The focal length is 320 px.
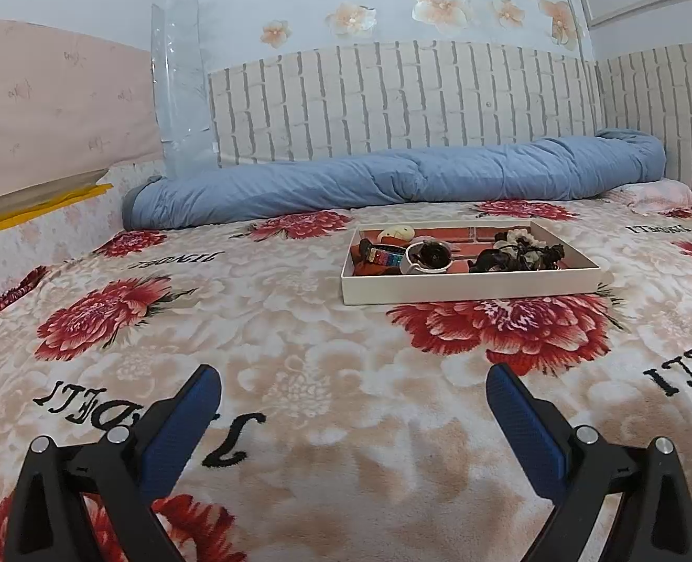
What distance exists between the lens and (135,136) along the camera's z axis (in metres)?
0.990

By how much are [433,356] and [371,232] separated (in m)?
0.341

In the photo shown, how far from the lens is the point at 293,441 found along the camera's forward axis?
0.194 metres

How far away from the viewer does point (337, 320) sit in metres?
0.337

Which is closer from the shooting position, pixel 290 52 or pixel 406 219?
pixel 406 219

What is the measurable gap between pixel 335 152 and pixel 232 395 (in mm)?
1194

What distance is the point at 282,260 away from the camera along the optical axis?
1.773 ft

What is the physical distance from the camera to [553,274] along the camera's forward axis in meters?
0.323

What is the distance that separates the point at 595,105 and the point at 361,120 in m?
1.173

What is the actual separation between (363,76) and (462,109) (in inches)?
17.02

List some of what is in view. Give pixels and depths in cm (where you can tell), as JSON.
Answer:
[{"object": "shallow white tray", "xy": [467, 290], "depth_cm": 34.3}, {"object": "white-strapped watch", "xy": [428, 257], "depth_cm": 42.0}, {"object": "colourful band", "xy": [385, 256]}, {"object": "rolled blue quilt", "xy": [394, 179], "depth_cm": 87.1}]

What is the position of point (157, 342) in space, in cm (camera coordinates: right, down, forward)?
(-21.3, 7.0, 31.8)

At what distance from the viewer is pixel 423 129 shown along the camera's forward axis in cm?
119.8

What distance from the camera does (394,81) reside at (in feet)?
3.693

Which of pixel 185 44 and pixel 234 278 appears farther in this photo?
pixel 185 44

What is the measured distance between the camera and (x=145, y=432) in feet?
0.217

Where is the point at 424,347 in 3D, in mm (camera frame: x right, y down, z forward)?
(70, 60, 283)

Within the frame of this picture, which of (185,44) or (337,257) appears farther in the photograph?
(185,44)
